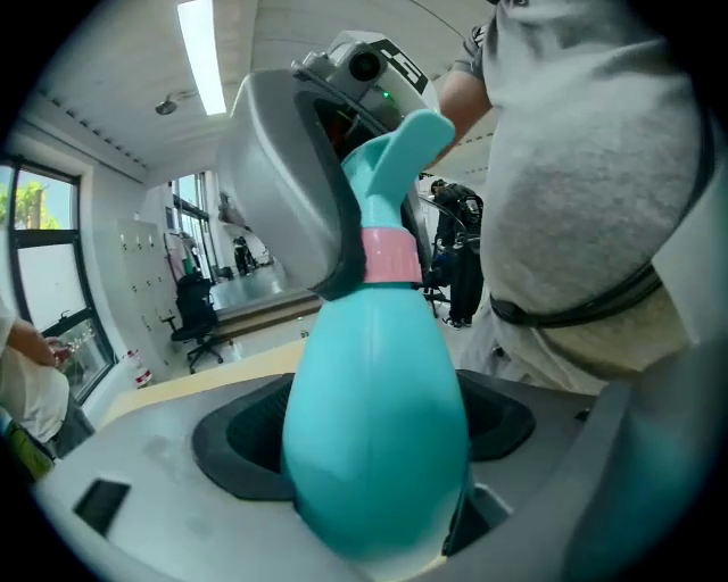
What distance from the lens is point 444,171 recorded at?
13.802ft

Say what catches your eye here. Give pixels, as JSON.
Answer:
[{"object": "pink collar", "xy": [391, 256]}, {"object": "teal spray bottle", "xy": [374, 432]}]

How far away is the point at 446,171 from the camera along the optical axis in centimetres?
423.0
